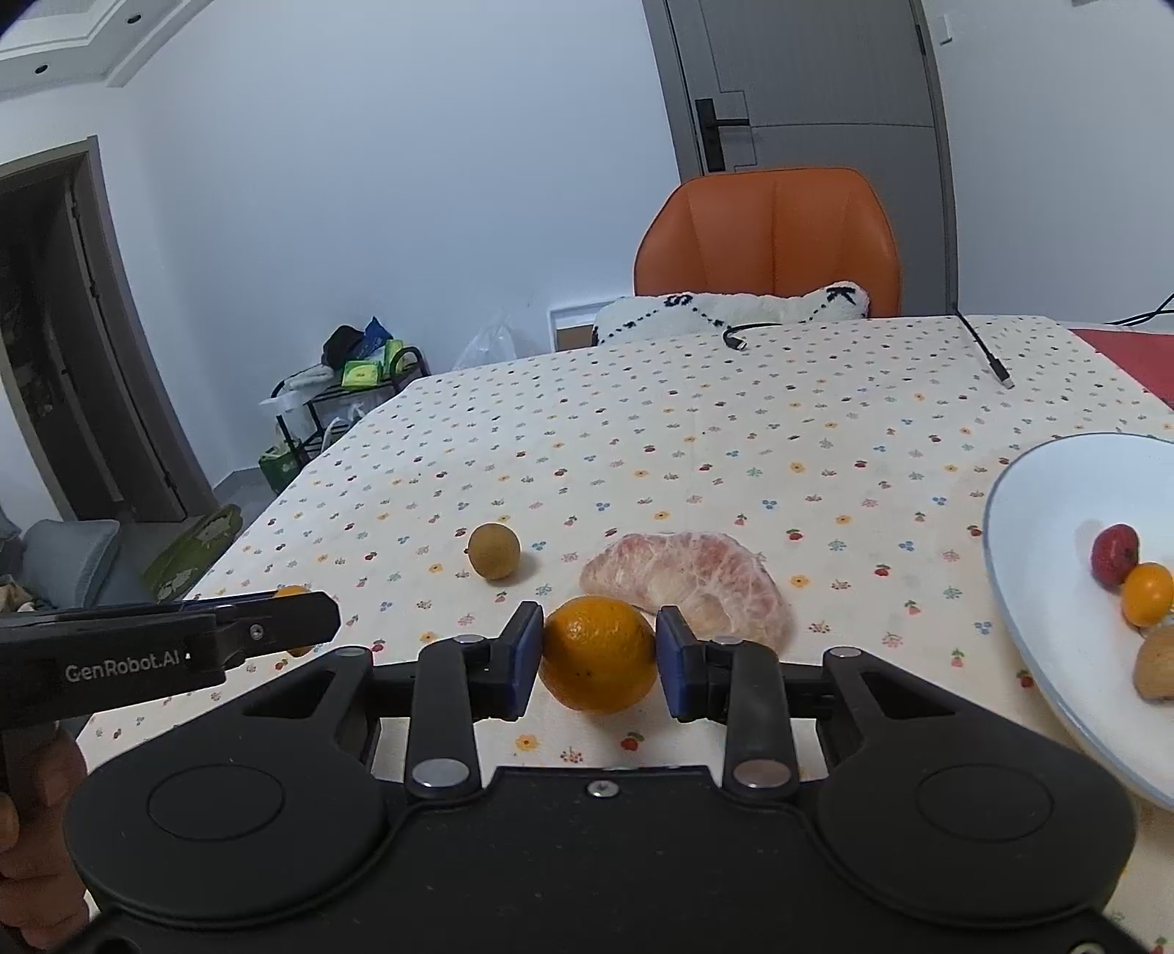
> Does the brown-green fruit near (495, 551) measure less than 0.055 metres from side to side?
yes
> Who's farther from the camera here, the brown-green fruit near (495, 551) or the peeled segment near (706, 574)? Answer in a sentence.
Checking the brown-green fruit near (495, 551) against the peeled segment near (706, 574), the farther from the camera turns out to be the brown-green fruit.
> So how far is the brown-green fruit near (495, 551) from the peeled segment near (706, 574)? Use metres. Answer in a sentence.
The actual distance between the brown-green fruit near (495, 551) and the peeled segment near (706, 574) is close to 0.099 metres.
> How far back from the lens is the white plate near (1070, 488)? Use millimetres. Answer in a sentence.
The z-distance from the camera to the white plate near (1070, 488) is 180 millimetres.
